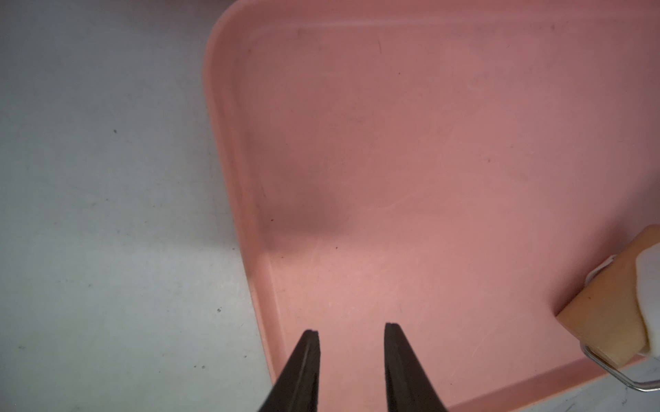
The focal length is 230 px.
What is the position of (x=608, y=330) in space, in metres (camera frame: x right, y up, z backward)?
(0.197, -0.084, -0.165)

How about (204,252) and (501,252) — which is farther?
(501,252)

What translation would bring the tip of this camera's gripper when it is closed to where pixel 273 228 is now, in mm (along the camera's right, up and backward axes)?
(-33, 39, -30)

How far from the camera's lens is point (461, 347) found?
17.4 cm

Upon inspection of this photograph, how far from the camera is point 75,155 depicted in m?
0.100

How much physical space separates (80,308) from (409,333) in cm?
18.8

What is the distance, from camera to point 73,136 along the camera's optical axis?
99mm

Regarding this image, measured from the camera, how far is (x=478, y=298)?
16.6 cm

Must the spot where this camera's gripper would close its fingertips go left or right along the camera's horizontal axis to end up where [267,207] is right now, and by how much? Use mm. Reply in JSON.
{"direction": "left", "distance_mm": 36}

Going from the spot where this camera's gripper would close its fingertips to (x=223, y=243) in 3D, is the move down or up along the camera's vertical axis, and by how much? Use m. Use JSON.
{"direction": "up", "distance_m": 0.031}

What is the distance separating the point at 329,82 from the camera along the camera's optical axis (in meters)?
0.114

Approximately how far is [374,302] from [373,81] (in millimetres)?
123

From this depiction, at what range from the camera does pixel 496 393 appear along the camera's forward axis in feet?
0.640

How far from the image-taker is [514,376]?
0.196m

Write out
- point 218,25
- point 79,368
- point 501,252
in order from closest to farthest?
point 218,25 → point 79,368 → point 501,252

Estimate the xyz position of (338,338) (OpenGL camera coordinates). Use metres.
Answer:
(0.002, -0.081, -0.150)

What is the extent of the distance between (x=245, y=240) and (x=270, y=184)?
0.031 metres

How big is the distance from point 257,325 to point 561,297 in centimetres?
23.3

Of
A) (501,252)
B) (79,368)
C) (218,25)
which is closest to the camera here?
(218,25)

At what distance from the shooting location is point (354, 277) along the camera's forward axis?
14.2cm

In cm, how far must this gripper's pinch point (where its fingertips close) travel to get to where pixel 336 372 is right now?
8.3

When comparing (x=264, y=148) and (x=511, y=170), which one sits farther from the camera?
(x=511, y=170)

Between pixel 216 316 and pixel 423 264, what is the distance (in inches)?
5.05

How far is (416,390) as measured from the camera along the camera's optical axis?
63 mm

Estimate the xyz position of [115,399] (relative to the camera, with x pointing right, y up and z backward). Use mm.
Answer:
(-124, -103, -129)

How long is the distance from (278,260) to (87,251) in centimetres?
8.9

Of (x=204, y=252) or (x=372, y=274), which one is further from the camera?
(x=372, y=274)
